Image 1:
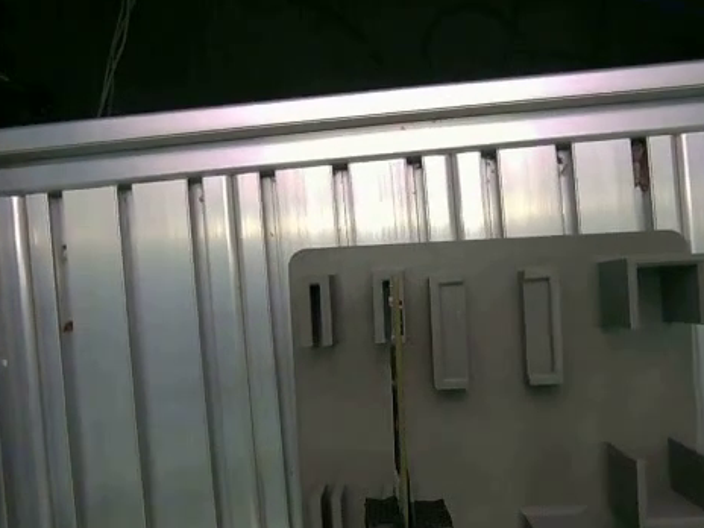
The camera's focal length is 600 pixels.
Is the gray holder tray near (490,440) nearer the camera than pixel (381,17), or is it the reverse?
the gray holder tray near (490,440)

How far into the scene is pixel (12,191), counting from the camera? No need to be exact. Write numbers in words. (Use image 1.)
thirty-four centimetres

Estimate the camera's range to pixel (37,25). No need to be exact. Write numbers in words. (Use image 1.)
one hundred twenty-two centimetres

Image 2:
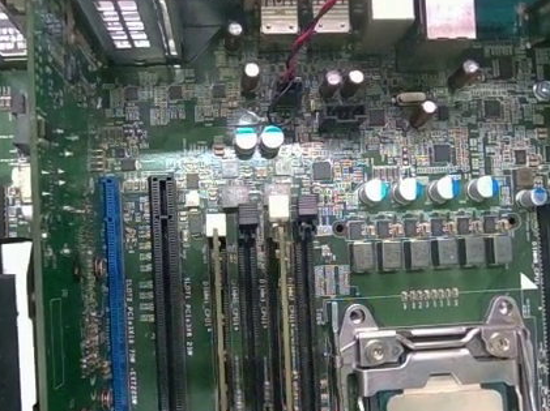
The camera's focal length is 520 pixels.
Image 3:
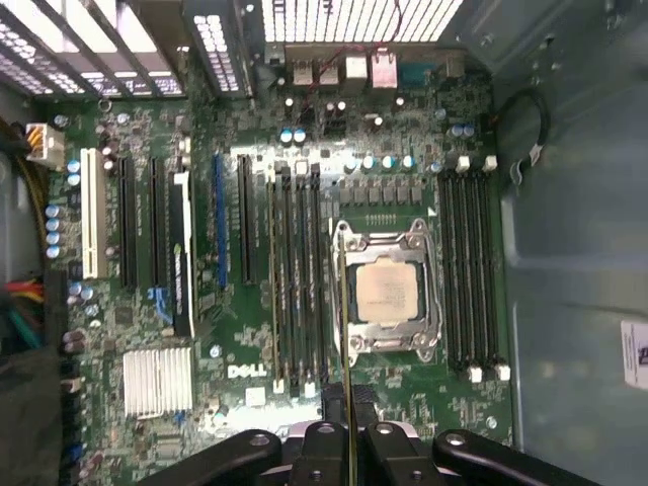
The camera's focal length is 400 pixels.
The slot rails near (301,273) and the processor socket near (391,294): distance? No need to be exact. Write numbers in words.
six centimetres

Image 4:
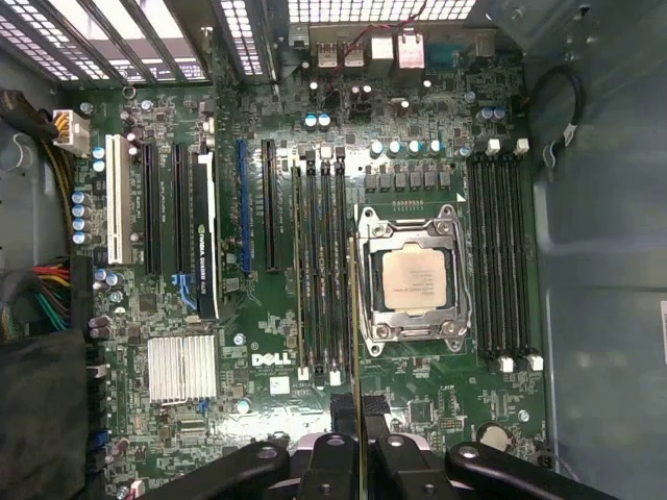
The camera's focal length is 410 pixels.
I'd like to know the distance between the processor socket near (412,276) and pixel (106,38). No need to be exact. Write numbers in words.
twenty-three centimetres

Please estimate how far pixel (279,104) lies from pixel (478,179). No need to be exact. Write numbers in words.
fifteen centimetres

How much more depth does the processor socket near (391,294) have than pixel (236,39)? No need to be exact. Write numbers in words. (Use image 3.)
seven centimetres

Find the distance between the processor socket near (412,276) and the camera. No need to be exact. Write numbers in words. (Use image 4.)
twenty-eight centimetres

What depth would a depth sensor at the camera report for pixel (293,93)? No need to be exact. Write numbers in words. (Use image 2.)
eighteen centimetres

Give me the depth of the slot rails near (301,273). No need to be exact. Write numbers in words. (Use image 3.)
twenty-eight centimetres

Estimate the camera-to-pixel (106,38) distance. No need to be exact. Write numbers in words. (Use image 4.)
twenty-three centimetres

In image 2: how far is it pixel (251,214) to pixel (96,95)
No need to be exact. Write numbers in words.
seven centimetres

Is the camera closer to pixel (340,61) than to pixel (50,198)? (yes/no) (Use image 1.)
no

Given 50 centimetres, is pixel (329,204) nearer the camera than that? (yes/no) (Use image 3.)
yes

